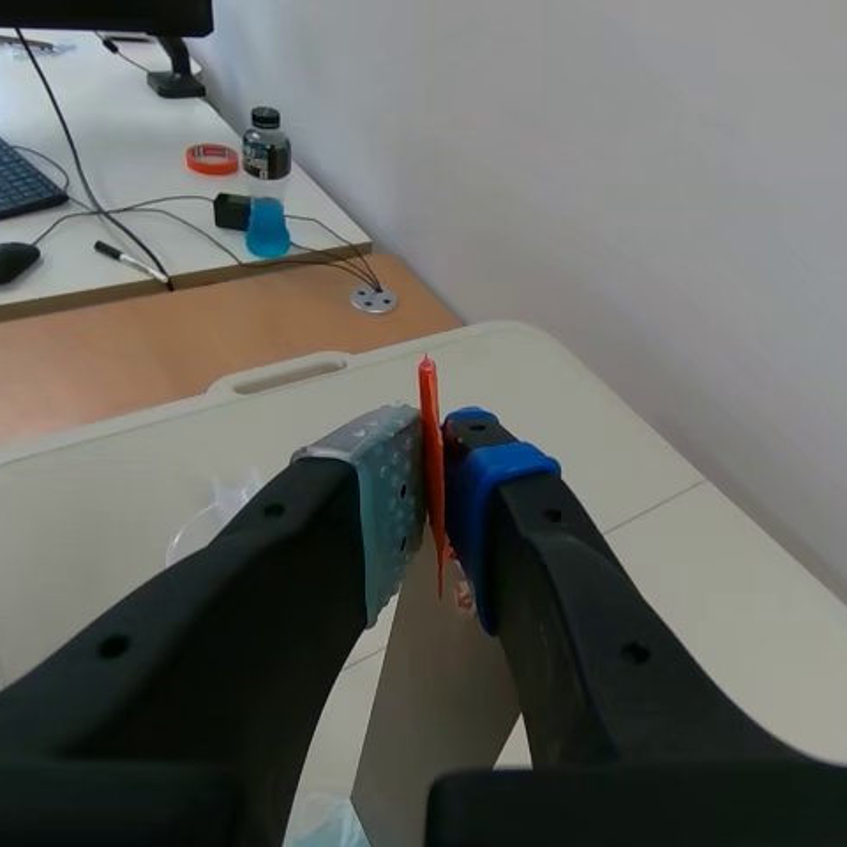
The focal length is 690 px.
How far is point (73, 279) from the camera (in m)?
0.957
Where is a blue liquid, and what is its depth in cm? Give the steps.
Location: (269, 239)
Opposite edges: (268, 198), (268, 256)
Size in pixels = 256 - 198 = 58 px
Physical size: about 8.9 cm
Distance from the camera = focal length * physical size / size in pixels = 690 * 8.9 / 58 = 105.9 cm
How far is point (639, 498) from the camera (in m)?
0.593
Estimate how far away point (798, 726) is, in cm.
46.9
